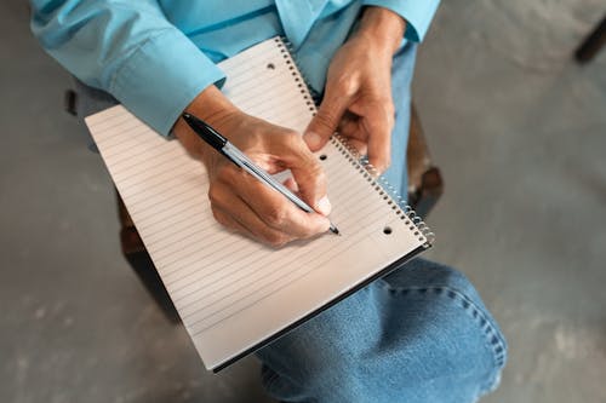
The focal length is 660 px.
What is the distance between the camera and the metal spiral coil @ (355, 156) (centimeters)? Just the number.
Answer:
61.3
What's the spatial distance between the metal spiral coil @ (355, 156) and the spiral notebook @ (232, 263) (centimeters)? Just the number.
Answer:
15.4
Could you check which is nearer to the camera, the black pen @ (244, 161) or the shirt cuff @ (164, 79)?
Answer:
black pen
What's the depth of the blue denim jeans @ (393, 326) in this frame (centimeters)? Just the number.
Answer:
63.9
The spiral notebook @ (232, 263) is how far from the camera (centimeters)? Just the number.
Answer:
56.3
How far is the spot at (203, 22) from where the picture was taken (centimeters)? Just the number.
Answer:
64.6
